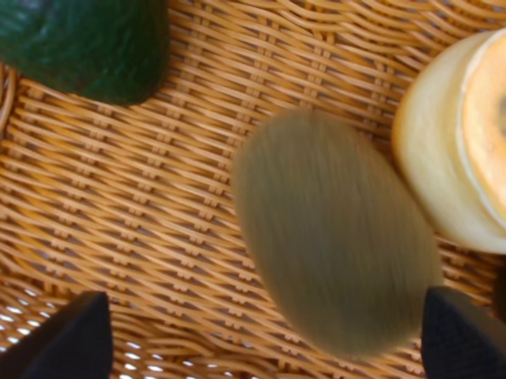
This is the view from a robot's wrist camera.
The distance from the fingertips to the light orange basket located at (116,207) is 91 mm.
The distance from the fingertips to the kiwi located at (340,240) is 29 mm.
